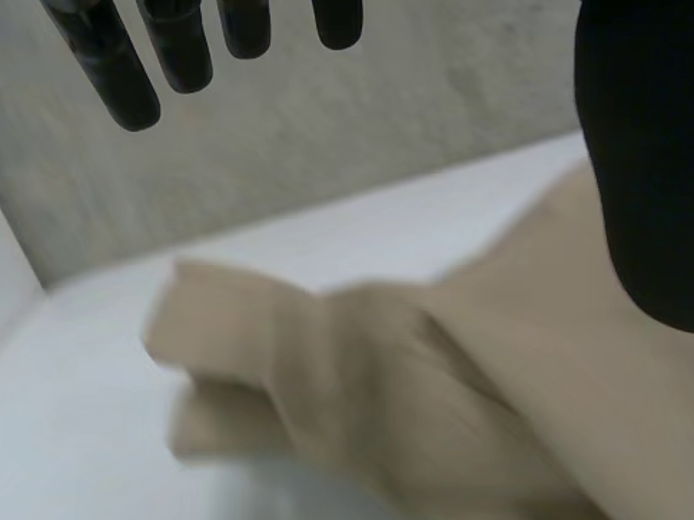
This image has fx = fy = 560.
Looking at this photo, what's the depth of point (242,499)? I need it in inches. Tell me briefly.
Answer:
Roughly 15.2 inches from the viewpoint.
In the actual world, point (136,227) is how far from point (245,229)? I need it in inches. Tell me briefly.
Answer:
Looks like 5.5 inches.
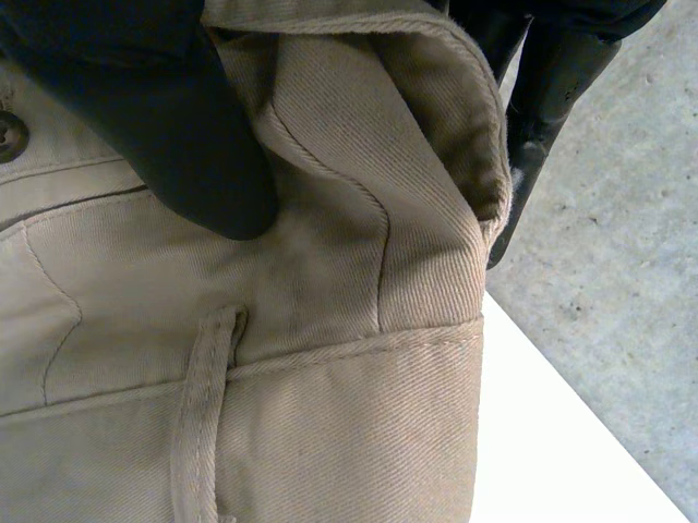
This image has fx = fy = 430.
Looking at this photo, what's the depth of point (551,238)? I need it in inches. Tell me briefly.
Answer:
Roughly 22.6 inches from the viewpoint.
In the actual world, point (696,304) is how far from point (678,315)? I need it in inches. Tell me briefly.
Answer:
Looks like 0.8 inches.
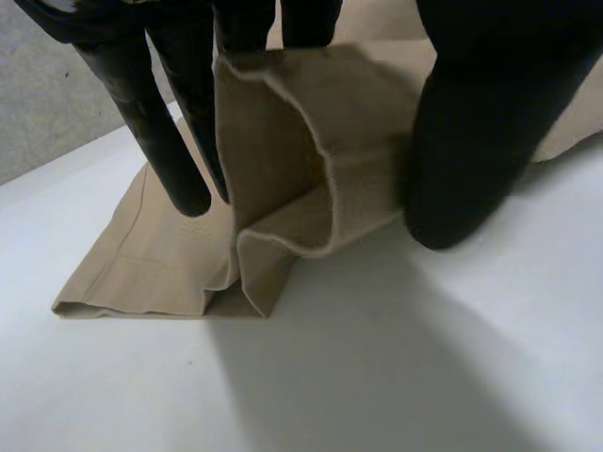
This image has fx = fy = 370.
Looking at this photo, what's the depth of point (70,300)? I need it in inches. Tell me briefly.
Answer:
Roughly 13.0 inches from the viewpoint.
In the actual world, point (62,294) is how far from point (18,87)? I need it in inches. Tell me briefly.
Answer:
Looks like 15.2 inches.
